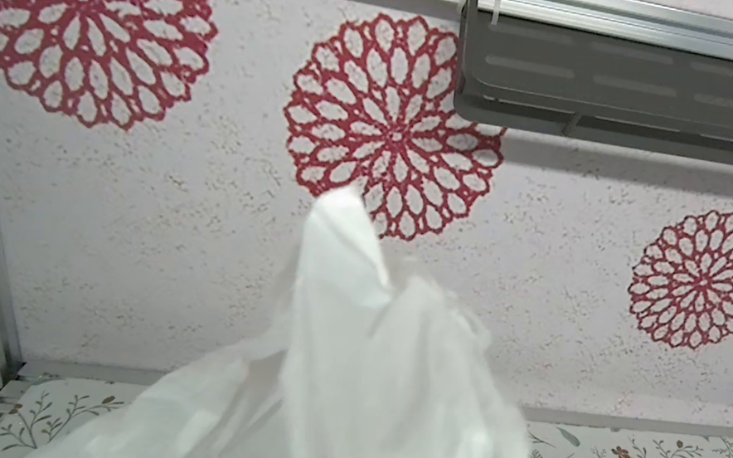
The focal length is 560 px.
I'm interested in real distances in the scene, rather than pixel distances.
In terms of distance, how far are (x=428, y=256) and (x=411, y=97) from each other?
16.0 cm

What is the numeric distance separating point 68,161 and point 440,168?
343 millimetres

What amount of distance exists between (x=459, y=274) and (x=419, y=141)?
14.6 centimetres

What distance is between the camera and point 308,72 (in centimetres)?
52.0

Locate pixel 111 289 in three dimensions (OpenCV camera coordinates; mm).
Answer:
(-251, 58, 639)

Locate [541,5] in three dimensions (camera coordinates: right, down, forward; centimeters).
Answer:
(14.5, -17.3, 43.8)

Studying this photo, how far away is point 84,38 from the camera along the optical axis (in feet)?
1.74

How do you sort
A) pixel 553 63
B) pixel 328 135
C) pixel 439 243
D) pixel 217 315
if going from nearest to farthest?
pixel 553 63 < pixel 328 135 < pixel 439 243 < pixel 217 315

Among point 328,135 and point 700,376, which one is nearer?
point 328,135

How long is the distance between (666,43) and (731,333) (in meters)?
0.35

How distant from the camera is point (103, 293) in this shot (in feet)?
2.10

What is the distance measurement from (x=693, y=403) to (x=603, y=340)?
0.16 meters

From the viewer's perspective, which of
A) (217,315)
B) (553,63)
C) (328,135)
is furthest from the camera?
(217,315)

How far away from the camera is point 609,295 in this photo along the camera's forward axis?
587 millimetres

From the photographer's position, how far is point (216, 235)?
60.0 centimetres

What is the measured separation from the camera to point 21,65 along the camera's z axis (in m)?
0.55

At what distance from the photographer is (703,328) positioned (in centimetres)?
59.0

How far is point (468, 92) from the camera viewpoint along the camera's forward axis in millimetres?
401

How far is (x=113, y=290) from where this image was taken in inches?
25.20

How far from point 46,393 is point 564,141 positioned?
553 mm

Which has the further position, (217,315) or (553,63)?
(217,315)

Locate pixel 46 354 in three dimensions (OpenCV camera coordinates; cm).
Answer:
(-33.0, 12.6, 68.3)

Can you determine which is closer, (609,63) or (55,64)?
(609,63)
